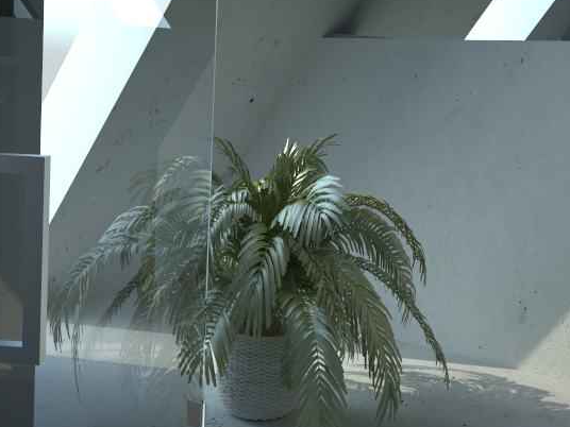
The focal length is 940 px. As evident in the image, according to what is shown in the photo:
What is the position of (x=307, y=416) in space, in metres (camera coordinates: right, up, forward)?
(0.06, -0.50, 2.39)

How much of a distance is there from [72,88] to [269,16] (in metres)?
2.90

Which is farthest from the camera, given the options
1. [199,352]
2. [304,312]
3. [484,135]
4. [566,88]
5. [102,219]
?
[484,135]

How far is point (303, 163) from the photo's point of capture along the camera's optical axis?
9.28 feet

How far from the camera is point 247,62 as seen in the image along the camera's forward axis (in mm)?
3794

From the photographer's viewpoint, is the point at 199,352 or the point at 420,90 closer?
the point at 199,352

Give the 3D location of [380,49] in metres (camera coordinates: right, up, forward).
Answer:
(0.39, 0.67, 3.81)

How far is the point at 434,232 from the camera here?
147 inches

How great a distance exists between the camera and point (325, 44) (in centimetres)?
399

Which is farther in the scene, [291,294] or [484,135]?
[484,135]

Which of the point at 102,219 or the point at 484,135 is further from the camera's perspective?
the point at 484,135

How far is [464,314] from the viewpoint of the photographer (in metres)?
3.68

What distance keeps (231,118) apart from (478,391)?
1.54 m

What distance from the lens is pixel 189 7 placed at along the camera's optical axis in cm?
137

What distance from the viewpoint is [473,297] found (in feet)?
12.0

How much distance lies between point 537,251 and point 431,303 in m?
0.52

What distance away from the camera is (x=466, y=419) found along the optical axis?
9.94ft

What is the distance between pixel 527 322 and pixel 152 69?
2650 mm

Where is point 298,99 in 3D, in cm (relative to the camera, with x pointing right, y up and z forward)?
(6, 50, 411)

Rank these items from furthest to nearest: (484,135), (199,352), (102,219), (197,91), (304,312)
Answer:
(484,135)
(304,312)
(199,352)
(197,91)
(102,219)

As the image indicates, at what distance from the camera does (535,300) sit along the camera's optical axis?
3479 mm

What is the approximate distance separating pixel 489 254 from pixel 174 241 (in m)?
2.41

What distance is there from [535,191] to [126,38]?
2660 millimetres
